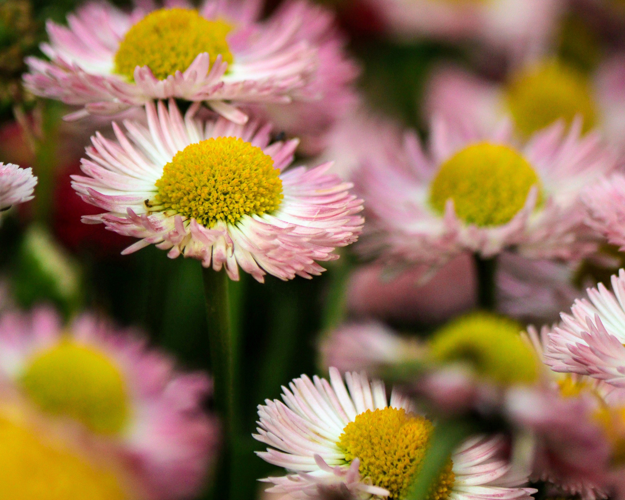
Q1. how far away is the yellow pollen disc at 220,182 from the camera in this shot
A) 7.7 cm
B) 12.1 cm
C) 19.2 cm
D) 4.8 cm
A1. B

Q2. What is the longest dimension of the yellow pollen disc at 220,182?
A) 1.4 cm
B) 2.8 cm
C) 5.5 cm
A2. A

